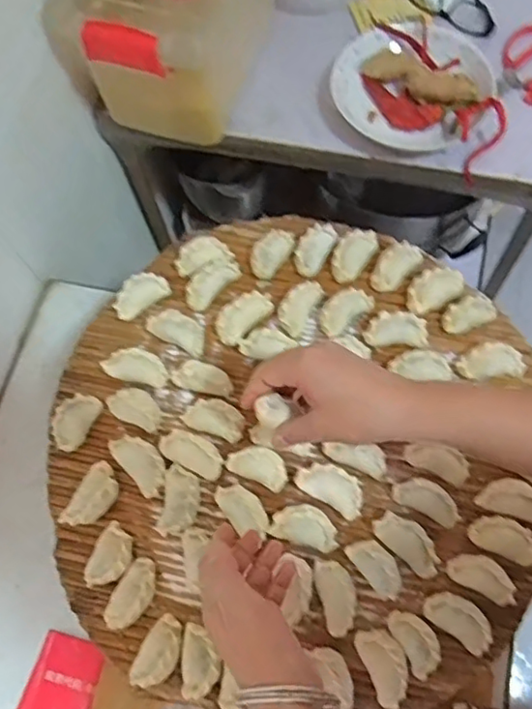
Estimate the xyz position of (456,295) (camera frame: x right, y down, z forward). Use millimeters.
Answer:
(184, -54, 561)

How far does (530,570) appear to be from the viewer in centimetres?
46.0

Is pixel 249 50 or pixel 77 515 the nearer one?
pixel 77 515

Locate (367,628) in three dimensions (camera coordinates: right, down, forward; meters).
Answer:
(0.083, 0.225, 0.452)

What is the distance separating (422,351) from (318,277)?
0.133m

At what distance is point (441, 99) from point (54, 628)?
74.6 centimetres

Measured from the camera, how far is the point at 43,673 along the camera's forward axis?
56.8cm

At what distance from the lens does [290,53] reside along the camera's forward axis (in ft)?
2.712

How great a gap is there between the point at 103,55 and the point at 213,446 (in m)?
0.427

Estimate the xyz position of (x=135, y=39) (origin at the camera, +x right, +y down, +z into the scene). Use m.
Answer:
(-0.126, -0.308, 0.633)

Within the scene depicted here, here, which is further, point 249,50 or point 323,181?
point 323,181

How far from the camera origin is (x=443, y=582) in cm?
46.2

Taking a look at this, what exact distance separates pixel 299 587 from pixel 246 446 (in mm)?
133

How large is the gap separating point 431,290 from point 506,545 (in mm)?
242

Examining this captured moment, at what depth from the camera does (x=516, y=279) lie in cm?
185.1

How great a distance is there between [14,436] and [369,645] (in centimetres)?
45.5

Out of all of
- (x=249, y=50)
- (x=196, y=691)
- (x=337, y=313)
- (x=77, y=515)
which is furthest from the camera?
(x=249, y=50)

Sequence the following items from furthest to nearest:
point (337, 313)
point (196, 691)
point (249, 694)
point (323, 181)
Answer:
point (323, 181), point (337, 313), point (196, 691), point (249, 694)

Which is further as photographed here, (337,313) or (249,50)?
(249,50)

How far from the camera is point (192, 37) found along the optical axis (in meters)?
0.653

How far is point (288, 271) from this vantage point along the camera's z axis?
1.954 ft

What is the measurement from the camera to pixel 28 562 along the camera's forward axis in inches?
24.73

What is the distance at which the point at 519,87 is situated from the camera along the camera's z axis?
2.548 feet
